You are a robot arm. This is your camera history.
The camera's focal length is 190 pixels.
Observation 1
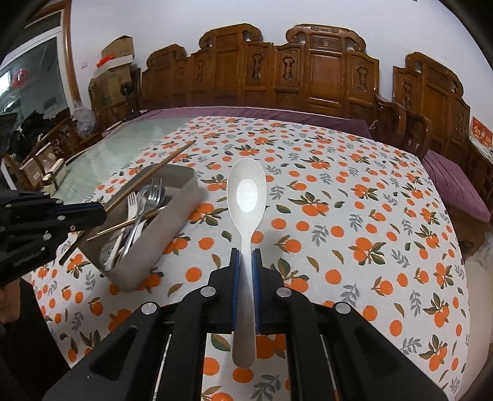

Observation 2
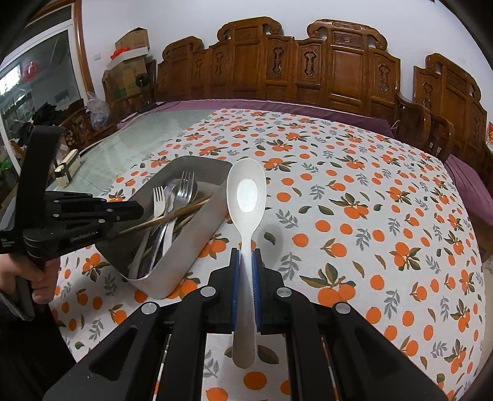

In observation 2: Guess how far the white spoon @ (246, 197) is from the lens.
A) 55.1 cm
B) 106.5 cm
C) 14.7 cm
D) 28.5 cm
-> C) 14.7 cm
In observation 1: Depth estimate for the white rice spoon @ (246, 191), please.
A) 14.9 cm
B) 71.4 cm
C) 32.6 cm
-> A) 14.9 cm
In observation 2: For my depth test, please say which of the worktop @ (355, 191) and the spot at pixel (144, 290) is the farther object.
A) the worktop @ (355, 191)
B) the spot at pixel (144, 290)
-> A) the worktop @ (355, 191)
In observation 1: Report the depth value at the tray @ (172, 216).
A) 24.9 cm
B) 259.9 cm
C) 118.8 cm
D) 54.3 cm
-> A) 24.9 cm
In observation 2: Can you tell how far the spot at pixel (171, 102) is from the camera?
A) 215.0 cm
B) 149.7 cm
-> B) 149.7 cm
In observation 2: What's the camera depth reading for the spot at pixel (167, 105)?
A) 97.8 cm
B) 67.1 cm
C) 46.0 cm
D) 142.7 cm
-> D) 142.7 cm
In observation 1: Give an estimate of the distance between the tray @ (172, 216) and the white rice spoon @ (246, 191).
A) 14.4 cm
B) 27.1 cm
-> A) 14.4 cm
